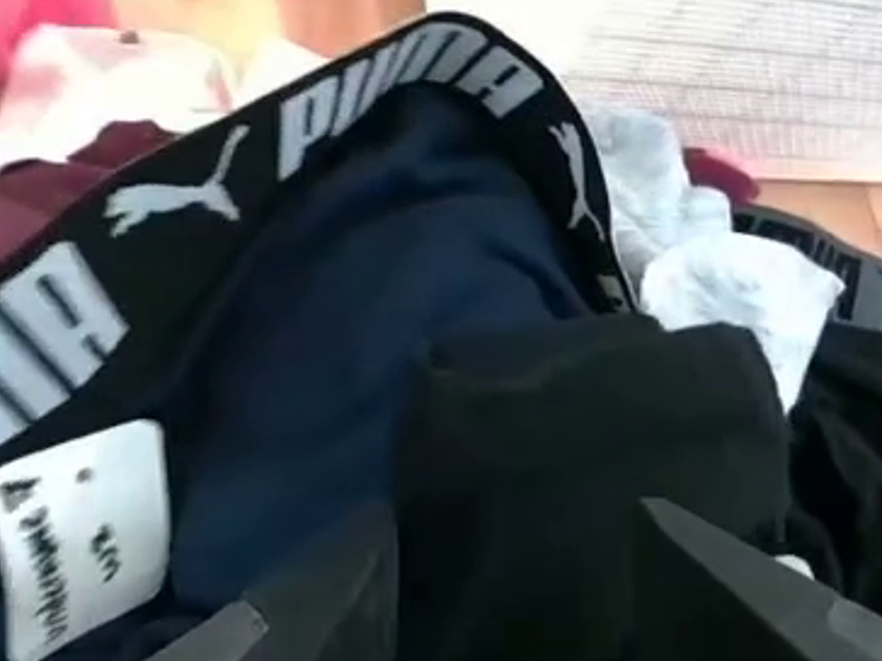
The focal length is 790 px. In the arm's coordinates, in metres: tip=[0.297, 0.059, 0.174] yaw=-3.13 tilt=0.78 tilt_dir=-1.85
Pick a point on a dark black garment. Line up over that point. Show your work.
Dark black garment: pixel (575, 417)
Spot straight below the gripper: (445, 572)
Gap right in the picture: about 0.020 m
Gap up in the picture: about 0.027 m
Picture right, in the arm's axes = (cos(yaw), sin(yaw)) = (cos(-3.13), sin(-3.13)) = (-1.000, -0.012)
Picture up, in the arm's axes = (-sin(yaw), cos(yaw)) = (0.012, -1.000)
Move = gap right * picture right + gap up * picture up = 0.020 * (-1.000, -0.012) + 0.027 * (0.012, -1.000) = (-0.020, -0.027) m
New position = tip + move = (0.297, 0.059) + (-0.020, -0.027) = (0.277, 0.032) m
Length of the move = sqrt((-0.020)^2 + (-0.027)^2) = 0.034 m
Already lined up (within 0.02 m)? 0.034 >= 0.02, so no
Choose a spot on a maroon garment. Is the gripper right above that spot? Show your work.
Maroon garment: pixel (20, 202)
Spot straight below the gripper: (445, 572)
Gap right in the picture: about -0.091 m
Gap up in the picture: about 0.084 m
Picture right, in the arm's axes = (cos(yaw), sin(yaw)) = (cos(-3.13), sin(-3.13)) = (-1.000, -0.012)
Picture up, in the arm's axes = (-sin(yaw), cos(yaw)) = (0.012, -1.000)
Move = gap right * picture right + gap up * picture up = -0.091 * (-1.000, -0.012) + 0.084 * (0.012, -1.000) = (0.092, -0.083) m
New position = tip + move = (0.297, 0.059) + (0.092, -0.083) = (0.389, -0.024) m
Length of the move = sqrt(0.092^2 + (-0.083)^2) = 0.124 m
Lined up (within 0.02 m)? 0.124 >= 0.02, so no
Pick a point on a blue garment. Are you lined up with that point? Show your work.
Blue garment: pixel (408, 250)
Spot straight below the gripper: (445, 572)
Gap right in the picture: about -0.005 m
Gap up in the picture: about 0.073 m
Picture right, in the arm's axes = (cos(yaw), sin(yaw)) = (cos(-3.13), sin(-3.13)) = (-1.000, -0.012)
Picture up, in the arm's axes = (-sin(yaw), cos(yaw)) = (0.012, -1.000)
Move = gap right * picture right + gap up * picture up = -0.005 * (-1.000, -0.012) + 0.073 * (0.012, -1.000) = (0.006, -0.073) m
New position = tip + move = (0.297, 0.059) + (0.006, -0.073) = (0.303, -0.014) m
Length of the move = sqrt(0.006^2 + (-0.073)^2) = 0.073 m
Lined up (within 0.02 m)? 0.073 >= 0.02, so no
